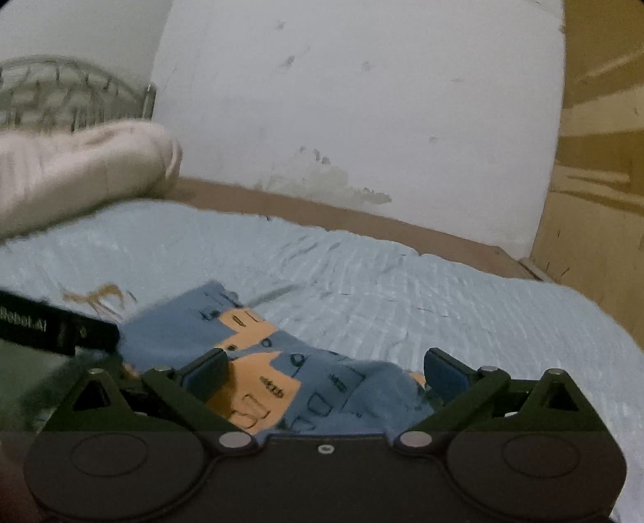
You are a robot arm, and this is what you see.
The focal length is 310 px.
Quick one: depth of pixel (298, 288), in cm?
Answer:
The depth is 31.9 cm.
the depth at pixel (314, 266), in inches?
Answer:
It's roughly 15.4 in from the lens.
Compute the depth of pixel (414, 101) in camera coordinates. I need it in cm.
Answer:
It's roughly 119.0 cm from the lens.
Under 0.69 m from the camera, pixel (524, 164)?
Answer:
no
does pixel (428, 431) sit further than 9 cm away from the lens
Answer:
no
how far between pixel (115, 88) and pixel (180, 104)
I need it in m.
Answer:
Roughly 0.437 m.
